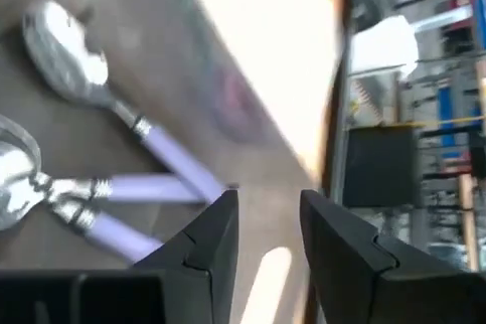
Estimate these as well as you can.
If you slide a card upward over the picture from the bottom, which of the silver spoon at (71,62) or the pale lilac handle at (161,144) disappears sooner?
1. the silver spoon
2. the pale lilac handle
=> 2. the pale lilac handle
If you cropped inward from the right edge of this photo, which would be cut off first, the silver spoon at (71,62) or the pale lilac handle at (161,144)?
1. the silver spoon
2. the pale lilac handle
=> 2. the pale lilac handle
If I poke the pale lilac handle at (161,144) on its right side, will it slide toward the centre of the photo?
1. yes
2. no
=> 2. no
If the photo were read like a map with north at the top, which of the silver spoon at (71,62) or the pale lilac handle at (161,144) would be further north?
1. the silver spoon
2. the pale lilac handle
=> 1. the silver spoon
